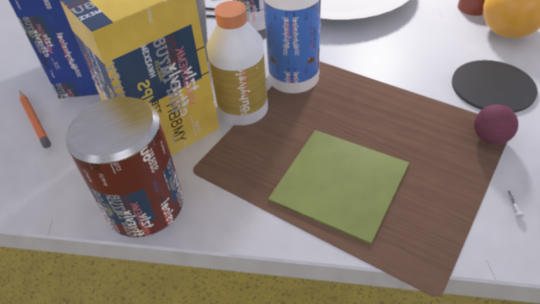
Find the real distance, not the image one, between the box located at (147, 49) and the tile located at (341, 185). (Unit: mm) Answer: 216 millimeters.
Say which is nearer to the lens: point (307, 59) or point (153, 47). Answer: Point (153, 47).
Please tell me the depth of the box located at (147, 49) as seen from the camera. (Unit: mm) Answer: 393 millimeters.
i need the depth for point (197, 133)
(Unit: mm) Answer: 492 millimeters.
